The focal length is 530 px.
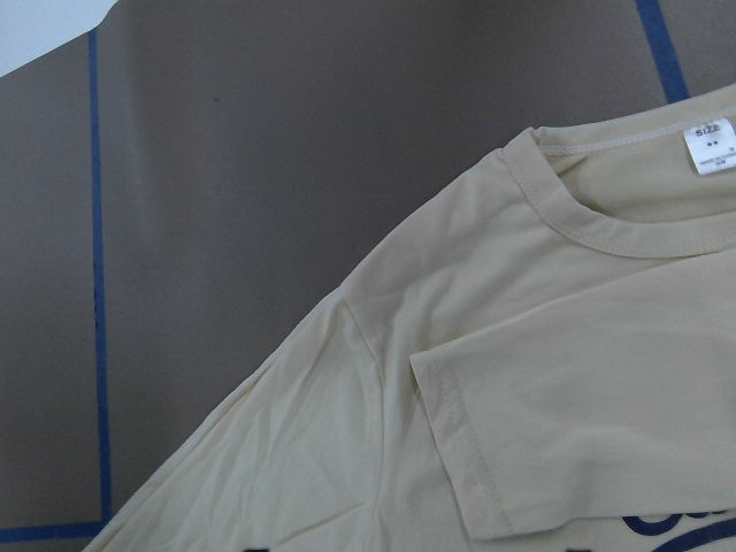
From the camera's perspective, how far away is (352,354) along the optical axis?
311mm

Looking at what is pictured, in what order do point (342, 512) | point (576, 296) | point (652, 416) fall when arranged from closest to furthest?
point (652, 416), point (576, 296), point (342, 512)

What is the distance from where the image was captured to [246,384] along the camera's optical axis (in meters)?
0.335

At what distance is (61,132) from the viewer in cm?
45.3

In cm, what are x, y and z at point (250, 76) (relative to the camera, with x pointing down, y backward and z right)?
(-14.2, -38.3, -8.6)

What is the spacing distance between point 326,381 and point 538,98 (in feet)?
0.666

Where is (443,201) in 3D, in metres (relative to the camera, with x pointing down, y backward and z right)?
(-0.041, -0.303, 0.042)

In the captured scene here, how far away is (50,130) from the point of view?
0.459 meters

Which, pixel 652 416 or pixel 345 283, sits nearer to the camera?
pixel 652 416

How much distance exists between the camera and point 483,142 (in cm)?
30.7

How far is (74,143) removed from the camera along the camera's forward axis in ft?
1.456

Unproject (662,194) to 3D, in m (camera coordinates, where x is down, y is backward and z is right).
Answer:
(-0.039, -0.263, 0.145)

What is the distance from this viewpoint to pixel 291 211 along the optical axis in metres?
0.349

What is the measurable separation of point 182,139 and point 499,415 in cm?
29.7

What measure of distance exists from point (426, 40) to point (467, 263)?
146mm

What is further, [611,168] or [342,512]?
[342,512]

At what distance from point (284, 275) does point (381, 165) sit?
9.3 cm

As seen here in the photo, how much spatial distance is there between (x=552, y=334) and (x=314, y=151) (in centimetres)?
18.8

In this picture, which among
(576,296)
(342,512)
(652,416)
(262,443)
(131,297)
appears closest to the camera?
(652,416)

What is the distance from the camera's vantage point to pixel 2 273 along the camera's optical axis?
1.477 ft

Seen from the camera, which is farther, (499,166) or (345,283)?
(345,283)

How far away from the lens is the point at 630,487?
24.4cm

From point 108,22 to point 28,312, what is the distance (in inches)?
9.96
